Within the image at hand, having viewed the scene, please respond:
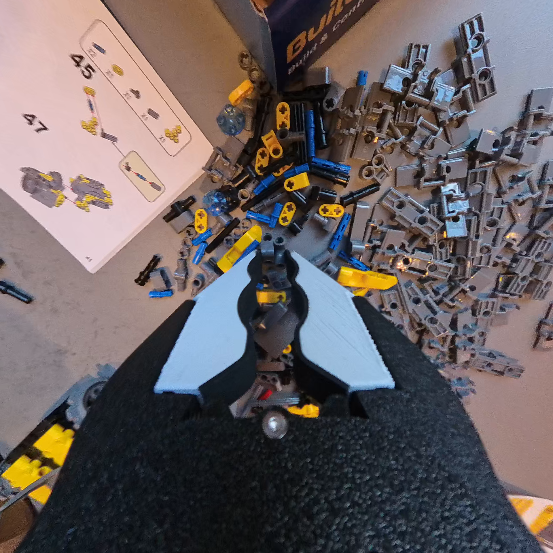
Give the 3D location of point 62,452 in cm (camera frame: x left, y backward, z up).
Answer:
(15.5, -16.8, -12.7)

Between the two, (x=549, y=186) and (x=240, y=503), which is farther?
(x=549, y=186)

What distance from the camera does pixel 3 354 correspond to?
0.19 m

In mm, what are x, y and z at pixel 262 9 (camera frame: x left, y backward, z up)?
(5, -80, 92)

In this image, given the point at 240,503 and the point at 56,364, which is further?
the point at 56,364

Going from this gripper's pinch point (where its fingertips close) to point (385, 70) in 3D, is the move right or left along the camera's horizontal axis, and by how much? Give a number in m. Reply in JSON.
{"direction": "right", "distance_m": 0.061}

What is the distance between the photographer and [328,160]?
5.61 inches

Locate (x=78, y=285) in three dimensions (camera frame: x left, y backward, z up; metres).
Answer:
(0.148, -0.173, -0.007)

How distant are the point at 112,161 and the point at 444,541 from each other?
20.6 centimetres

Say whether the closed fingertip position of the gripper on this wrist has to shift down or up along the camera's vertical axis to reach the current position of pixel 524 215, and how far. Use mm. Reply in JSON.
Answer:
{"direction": "up", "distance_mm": 24}

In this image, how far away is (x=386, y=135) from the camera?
13.5 centimetres

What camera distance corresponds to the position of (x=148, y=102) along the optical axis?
13.7 cm

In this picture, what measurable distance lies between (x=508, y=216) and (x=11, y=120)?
310 millimetres

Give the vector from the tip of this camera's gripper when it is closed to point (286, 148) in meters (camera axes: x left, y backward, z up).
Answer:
(-0.007, 0.013, 0.063)

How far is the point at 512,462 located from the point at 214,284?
11.98 inches

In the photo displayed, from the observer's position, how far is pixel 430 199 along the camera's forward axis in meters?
0.15

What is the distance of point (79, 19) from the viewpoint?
0.12 m

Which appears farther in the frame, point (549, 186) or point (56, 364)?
point (56, 364)

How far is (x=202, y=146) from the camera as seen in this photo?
14.3 centimetres

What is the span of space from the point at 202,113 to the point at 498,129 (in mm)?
173

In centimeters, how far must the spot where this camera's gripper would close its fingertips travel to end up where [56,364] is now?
20.8

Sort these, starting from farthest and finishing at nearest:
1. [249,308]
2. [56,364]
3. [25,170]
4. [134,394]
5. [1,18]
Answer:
1. [56,364]
2. [25,170]
3. [1,18]
4. [249,308]
5. [134,394]

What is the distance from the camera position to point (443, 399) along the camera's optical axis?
0.200 ft

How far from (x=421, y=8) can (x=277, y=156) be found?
0.335 ft

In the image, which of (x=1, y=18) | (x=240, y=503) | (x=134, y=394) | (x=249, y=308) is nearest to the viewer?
(x=240, y=503)

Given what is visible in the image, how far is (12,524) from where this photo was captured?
1.054 feet

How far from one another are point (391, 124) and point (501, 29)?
0.07m
